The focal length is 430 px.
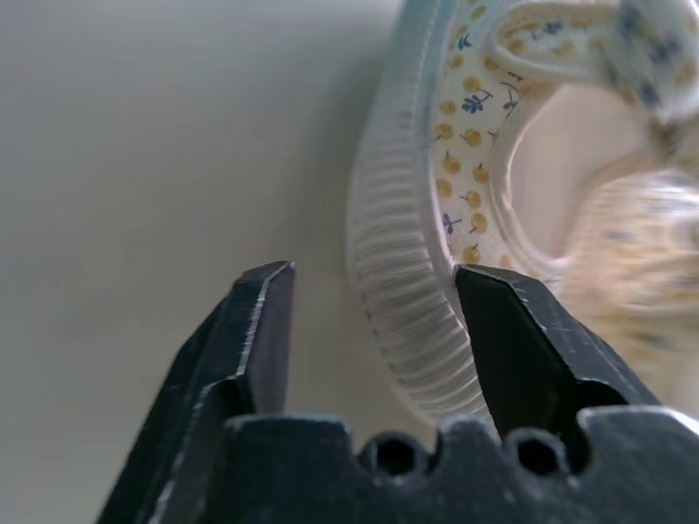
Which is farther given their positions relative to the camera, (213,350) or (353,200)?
(353,200)

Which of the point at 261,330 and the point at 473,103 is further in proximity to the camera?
the point at 473,103

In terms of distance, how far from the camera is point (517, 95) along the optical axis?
0.127 meters

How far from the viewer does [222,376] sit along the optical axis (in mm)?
61

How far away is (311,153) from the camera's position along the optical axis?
0.455ft

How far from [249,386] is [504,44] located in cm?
11.3

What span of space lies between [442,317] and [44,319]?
0.310ft

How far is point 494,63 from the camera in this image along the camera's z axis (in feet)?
0.400

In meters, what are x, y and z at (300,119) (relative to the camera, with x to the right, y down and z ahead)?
(-0.014, -0.046, 0.141)

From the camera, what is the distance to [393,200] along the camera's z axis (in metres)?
0.105

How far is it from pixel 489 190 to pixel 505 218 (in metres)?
0.011

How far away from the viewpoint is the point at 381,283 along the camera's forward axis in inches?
4.11

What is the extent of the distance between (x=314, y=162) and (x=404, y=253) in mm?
52

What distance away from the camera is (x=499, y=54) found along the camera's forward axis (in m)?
0.120

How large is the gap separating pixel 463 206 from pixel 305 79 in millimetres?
69

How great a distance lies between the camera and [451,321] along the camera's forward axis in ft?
0.333

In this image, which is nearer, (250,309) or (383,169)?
(250,309)

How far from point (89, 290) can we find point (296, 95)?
0.285 ft

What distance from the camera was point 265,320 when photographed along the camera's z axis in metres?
0.072

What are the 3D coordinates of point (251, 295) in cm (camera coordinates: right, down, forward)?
(-1.6, 0.6, 7.7)

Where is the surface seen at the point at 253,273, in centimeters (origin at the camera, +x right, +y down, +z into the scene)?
(-2.0, 0.3, 9.6)
